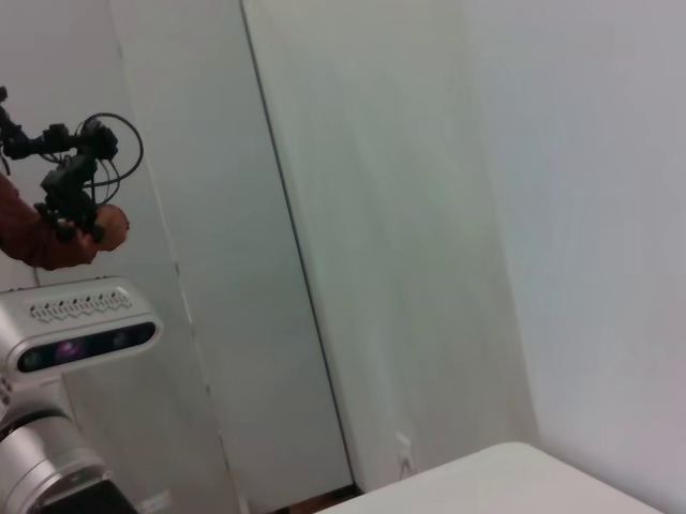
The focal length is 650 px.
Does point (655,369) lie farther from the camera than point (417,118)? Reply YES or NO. NO
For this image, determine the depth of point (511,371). approx. 110.4 cm
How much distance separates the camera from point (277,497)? approx. 215.2 cm
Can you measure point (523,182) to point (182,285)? approx. 154.1 cm
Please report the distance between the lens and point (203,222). approx. 201.1 cm
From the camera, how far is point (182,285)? approx. 202.2 cm
